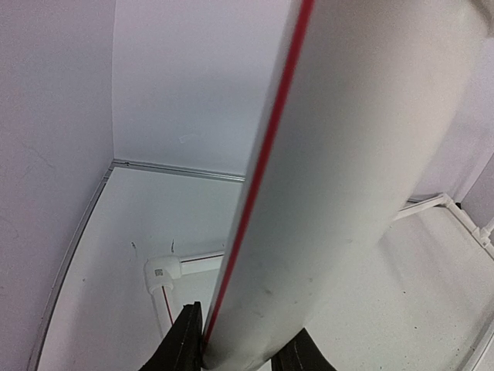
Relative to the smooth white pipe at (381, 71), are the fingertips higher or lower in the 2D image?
lower
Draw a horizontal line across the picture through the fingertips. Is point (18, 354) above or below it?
below
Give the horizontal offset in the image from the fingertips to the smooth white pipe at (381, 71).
2.2cm to the right
